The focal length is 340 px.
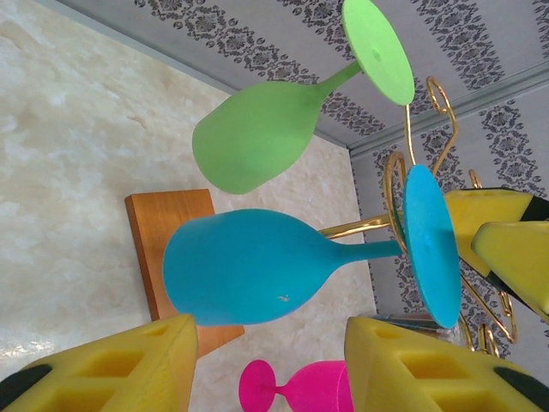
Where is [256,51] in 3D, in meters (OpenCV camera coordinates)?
(-0.020, -0.267, 0.570)

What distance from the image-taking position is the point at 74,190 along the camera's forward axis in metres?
0.373

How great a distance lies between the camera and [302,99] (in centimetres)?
24.6

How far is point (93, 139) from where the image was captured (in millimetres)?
403

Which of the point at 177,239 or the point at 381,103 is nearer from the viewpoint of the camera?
the point at 177,239

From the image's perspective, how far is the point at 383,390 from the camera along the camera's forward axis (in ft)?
0.213

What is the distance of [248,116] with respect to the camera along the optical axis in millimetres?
256

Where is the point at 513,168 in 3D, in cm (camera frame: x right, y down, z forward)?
(52.2, -8.6, 71.2)

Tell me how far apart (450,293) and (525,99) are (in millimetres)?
772

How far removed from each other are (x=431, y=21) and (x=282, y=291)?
56.3 cm

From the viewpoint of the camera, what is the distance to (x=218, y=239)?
0.679ft

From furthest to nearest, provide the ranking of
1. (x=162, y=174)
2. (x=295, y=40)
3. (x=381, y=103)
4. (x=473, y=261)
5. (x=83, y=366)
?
(x=381, y=103)
(x=295, y=40)
(x=162, y=174)
(x=473, y=261)
(x=83, y=366)

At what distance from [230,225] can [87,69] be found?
34.9 centimetres

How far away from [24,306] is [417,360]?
1.189 ft

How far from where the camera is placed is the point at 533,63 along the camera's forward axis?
68.1 cm

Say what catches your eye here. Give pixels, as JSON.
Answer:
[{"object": "green wine glass", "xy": [257, 146]}, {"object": "blue wine glass", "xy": [249, 265]}, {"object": "gold wire stand", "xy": [390, 189]}]

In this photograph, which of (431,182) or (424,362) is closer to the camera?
(424,362)

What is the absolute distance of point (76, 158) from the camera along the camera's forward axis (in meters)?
0.384
